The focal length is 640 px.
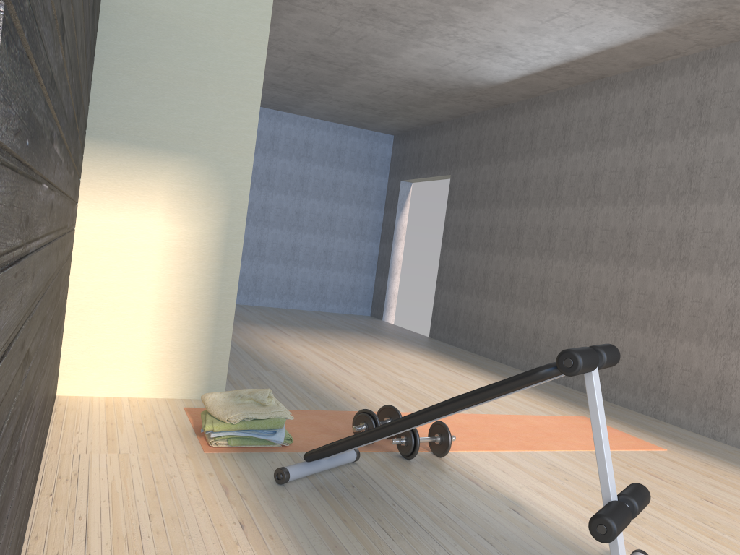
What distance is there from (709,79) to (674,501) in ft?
10.6

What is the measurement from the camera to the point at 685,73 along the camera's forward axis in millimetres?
4893

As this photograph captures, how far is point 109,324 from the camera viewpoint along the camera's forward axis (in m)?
3.44

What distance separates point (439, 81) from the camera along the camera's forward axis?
6476mm

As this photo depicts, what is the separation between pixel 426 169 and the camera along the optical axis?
8.63 metres

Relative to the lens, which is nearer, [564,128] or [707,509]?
[707,509]

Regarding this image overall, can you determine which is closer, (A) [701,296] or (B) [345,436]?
(B) [345,436]

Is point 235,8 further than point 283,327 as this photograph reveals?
No

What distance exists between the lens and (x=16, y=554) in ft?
5.15

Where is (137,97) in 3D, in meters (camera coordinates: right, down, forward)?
(-1.23, -0.95, 3.40)

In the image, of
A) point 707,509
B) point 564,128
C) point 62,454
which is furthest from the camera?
point 564,128

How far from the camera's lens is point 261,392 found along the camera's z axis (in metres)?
3.11

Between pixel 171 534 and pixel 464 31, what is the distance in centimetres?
427

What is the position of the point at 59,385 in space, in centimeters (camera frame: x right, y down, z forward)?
(-163, 57, 337)

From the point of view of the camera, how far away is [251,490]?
2445 millimetres

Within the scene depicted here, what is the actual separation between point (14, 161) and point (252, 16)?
10.3 feet

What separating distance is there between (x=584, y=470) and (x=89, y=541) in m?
2.37

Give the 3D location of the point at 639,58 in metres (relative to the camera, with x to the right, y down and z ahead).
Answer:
(2.14, -1.74, 5.08)

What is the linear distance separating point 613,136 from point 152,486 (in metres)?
4.72

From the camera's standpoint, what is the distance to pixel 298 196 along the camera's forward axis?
9.21 m

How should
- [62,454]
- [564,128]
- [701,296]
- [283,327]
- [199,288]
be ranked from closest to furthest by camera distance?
[62,454]
[199,288]
[701,296]
[564,128]
[283,327]

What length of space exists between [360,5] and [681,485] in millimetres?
3795

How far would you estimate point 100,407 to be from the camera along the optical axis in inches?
128
